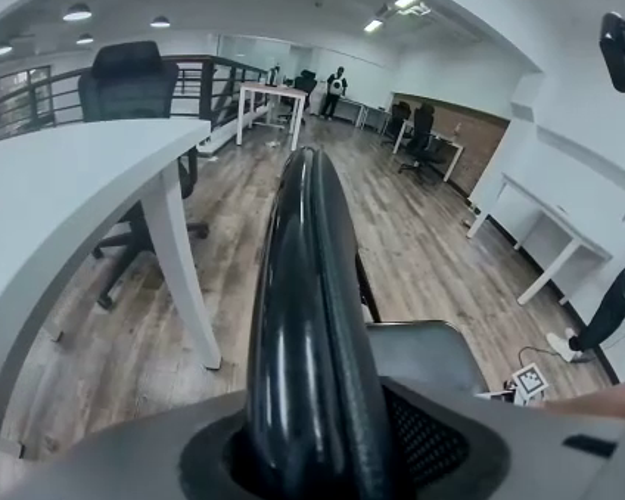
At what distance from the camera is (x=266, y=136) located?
3262 millimetres

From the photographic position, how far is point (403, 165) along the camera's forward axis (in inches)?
132.40

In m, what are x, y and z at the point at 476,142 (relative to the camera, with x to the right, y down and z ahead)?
(2.604, -1.834, 2.905)

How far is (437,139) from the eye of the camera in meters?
3.258

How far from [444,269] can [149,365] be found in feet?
5.852

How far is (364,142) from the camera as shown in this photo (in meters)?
4.536

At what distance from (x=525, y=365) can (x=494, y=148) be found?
3.141 m

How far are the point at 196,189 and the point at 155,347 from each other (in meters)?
1.268

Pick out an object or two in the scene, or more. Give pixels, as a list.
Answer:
- dark railing (12, 103)

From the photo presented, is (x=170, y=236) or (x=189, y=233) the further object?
(x=189, y=233)

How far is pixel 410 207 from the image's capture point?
7.388ft

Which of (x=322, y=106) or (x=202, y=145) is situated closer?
(x=202, y=145)

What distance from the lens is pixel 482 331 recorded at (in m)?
1.050

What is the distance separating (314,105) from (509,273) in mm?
6133

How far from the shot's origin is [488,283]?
1446mm

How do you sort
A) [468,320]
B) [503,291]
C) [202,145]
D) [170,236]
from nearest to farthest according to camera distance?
[170,236] → [468,320] → [503,291] → [202,145]

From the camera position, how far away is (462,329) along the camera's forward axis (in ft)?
3.399

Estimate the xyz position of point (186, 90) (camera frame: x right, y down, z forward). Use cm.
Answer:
(-137.6, -171.0, 202.5)
